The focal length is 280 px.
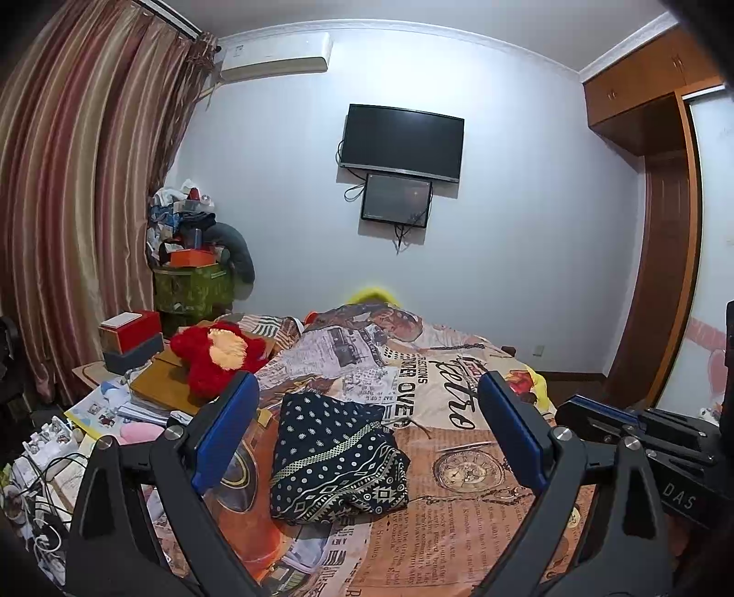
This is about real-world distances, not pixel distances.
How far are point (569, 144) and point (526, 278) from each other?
1108 millimetres

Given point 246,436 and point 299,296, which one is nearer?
point 246,436

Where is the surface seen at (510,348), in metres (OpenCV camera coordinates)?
(0.668, 0.250, 1.194)

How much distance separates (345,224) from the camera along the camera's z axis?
176.2 centimetres

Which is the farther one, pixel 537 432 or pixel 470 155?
pixel 470 155

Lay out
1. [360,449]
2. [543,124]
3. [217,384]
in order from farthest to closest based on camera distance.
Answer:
[543,124] > [217,384] > [360,449]

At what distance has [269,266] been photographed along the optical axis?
1854 mm

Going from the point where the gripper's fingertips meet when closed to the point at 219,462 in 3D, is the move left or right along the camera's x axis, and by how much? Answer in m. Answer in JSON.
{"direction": "left", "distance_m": 0.046}

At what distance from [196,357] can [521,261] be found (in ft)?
6.192

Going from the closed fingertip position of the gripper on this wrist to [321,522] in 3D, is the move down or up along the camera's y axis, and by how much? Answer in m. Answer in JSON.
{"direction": "down", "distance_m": 0.281}

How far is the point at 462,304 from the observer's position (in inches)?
71.70

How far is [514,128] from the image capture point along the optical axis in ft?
4.925

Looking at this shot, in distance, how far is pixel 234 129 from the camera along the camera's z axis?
164.8 centimetres

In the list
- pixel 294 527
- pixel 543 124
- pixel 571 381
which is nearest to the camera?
pixel 294 527

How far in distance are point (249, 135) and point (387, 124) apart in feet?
3.236

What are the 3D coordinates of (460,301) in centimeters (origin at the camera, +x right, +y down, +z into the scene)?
(60.9, 3.8, 181.7)

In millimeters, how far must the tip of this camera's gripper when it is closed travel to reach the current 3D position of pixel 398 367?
662

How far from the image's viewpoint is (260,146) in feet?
5.480

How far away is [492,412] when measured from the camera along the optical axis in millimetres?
93

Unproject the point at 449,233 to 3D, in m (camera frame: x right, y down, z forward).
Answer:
(0.511, -0.394, 1.720)

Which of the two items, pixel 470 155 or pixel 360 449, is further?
pixel 470 155

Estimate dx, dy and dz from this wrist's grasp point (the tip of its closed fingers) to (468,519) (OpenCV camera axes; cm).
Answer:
(13.1, 26.2, 13.8)

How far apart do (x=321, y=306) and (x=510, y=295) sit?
51.47 inches

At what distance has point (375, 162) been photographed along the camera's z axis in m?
1.592

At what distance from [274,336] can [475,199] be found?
1.440 m

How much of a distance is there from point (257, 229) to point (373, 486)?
1.805 metres

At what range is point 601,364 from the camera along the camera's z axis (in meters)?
1.832
